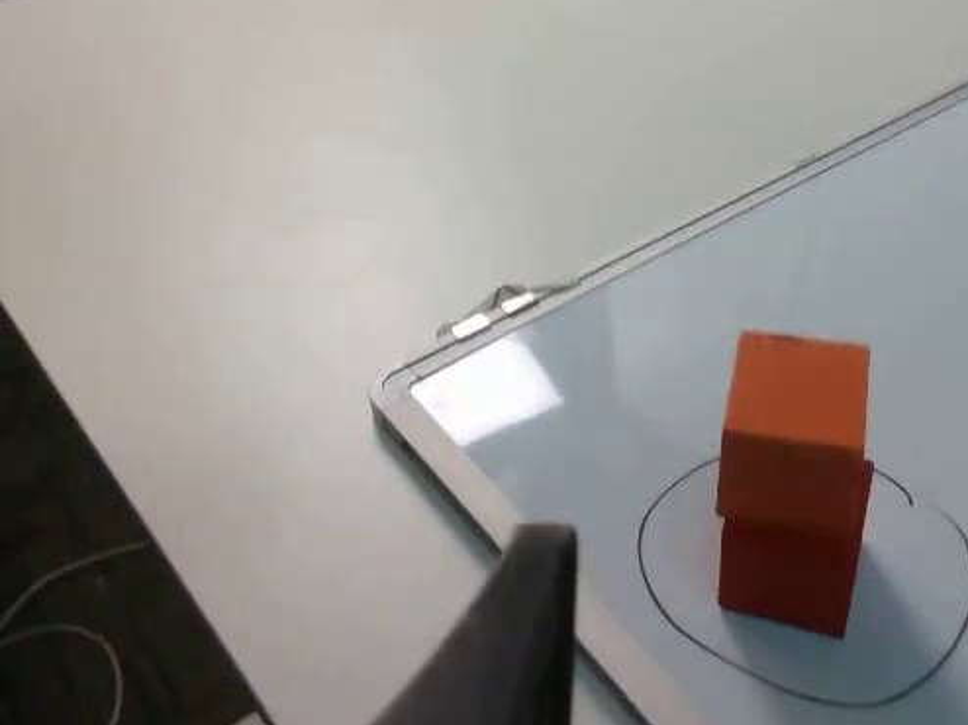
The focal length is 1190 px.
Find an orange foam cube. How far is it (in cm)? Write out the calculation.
Location: (794, 428)
Edge pixels: (785, 526), (808, 339)
Size in the image = √((808 − 785)² + (526 − 339)²) = 188 px
True size ≈ 6.9 cm
Depth = focal length × true size / size in the image = 1190 × 6.9 / 188 = 43.7 cm
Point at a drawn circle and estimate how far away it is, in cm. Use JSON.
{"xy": [882, 657], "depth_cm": 45.9}
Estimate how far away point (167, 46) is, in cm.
82.5
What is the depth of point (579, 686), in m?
0.454
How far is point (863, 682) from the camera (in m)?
0.451
